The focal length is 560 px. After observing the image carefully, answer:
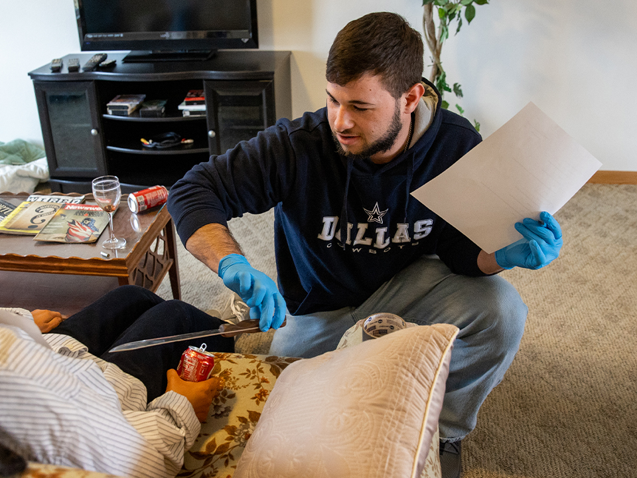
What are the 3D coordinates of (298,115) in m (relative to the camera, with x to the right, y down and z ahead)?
(-0.11, -0.66, 3.01)

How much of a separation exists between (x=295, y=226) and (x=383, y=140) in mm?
295

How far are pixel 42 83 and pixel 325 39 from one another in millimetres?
1384

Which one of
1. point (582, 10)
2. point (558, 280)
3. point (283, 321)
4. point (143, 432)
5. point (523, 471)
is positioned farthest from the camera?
point (582, 10)

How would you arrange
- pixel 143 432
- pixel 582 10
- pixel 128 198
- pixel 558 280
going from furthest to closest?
pixel 582 10 > pixel 558 280 > pixel 128 198 > pixel 143 432

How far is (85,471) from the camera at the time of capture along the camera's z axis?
22.8 inches

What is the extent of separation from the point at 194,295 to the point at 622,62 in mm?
2243

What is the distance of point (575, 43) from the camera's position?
106 inches

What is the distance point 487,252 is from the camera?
1214mm

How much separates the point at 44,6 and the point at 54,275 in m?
1.77

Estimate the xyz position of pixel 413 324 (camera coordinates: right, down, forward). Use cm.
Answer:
(17, 16, 104)

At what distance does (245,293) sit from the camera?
1068mm

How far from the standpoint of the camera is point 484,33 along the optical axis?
2723mm

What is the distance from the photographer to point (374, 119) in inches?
46.4

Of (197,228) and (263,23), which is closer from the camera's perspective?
(197,228)

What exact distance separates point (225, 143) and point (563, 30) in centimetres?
166

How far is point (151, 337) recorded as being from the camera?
1.09m

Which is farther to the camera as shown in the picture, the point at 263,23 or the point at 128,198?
the point at 263,23

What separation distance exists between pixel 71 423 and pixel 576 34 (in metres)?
2.76

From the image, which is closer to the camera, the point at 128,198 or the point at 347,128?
the point at 347,128

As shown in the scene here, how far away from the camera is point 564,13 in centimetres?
263

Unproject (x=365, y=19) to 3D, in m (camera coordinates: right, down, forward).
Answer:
(0.10, -0.45, 1.15)

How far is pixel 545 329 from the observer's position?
185cm
